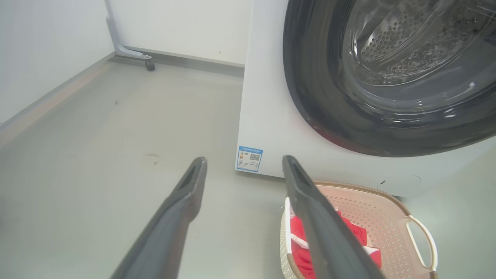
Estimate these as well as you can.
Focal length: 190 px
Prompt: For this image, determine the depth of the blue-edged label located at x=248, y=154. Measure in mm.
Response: 535

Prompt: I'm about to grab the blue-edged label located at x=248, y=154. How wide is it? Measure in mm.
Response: 67

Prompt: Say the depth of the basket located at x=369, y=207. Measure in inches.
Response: 19.4

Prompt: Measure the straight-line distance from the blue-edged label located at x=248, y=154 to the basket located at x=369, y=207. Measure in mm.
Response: 351

